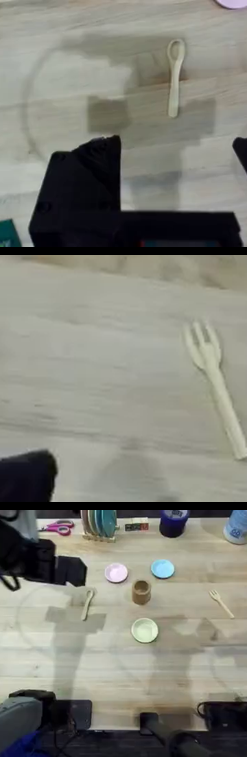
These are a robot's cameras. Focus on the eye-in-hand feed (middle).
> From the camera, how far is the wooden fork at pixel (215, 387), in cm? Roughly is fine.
46
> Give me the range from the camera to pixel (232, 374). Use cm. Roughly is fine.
46
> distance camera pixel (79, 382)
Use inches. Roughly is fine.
19
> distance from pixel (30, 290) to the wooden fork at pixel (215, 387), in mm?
166
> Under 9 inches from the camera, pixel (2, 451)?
Nope
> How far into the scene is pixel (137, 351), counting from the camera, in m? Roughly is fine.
0.47
